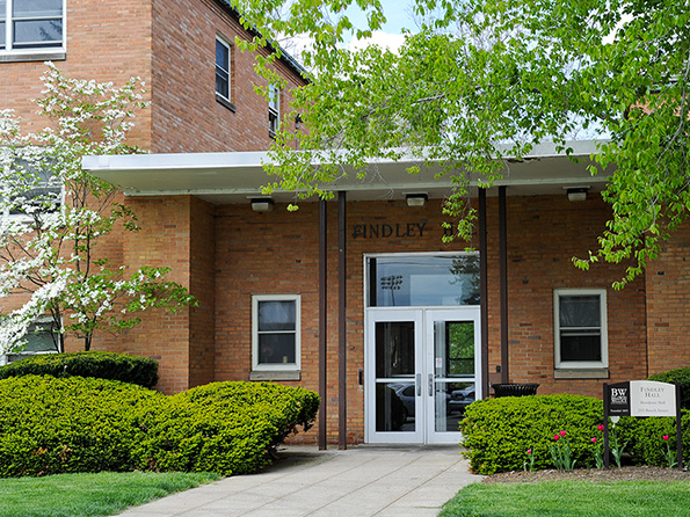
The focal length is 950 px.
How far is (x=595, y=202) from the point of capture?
1545cm

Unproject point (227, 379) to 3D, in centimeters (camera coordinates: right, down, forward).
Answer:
(-203, 210, 1648)

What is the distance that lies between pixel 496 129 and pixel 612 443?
163 inches

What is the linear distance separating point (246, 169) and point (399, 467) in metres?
4.87

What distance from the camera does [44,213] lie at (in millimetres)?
15697

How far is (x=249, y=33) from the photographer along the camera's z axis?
2105cm

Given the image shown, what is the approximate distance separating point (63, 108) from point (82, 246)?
2.37 metres

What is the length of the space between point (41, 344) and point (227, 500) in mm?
7662

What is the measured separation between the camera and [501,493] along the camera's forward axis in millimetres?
9533

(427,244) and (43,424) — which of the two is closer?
(43,424)

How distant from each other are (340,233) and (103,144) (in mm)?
4307

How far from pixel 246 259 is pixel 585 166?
6106 millimetres

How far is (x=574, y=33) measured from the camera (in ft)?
39.4

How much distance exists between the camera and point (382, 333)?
16.1 meters

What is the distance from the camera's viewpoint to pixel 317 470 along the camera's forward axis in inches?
480

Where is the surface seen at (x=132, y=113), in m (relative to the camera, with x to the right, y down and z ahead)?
(-3.55, -2.44, 15.97)

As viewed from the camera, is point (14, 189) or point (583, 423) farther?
point (14, 189)

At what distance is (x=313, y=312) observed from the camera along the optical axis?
53.4ft

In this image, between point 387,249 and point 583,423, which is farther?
point 387,249

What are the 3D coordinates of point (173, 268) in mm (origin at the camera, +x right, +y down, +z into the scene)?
(-2776, 160, 15411)

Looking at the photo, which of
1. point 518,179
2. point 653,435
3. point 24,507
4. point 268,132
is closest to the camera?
point 24,507

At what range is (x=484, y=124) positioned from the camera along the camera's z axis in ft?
39.9

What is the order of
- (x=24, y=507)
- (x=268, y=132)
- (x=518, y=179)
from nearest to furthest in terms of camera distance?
(x=24, y=507), (x=518, y=179), (x=268, y=132)
